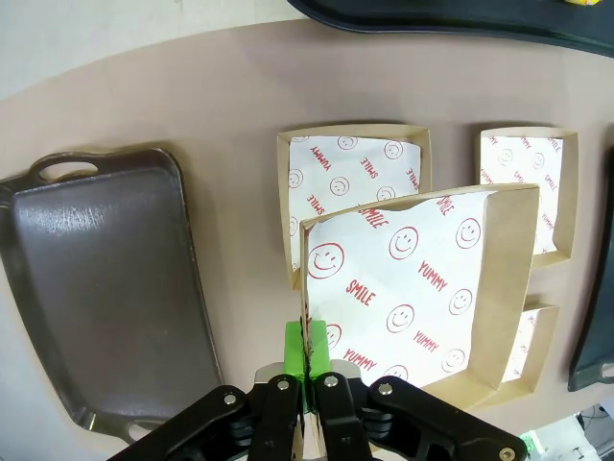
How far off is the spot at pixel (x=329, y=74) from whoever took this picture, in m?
Around 0.29 metres.
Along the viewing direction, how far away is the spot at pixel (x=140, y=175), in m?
Around 0.31 metres.
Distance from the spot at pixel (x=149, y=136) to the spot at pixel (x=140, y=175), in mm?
Around 39 millimetres.
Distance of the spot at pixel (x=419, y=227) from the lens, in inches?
Around 6 inches.
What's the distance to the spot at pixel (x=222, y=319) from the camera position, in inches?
Around 14 inches.
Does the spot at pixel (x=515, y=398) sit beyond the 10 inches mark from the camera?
Yep.
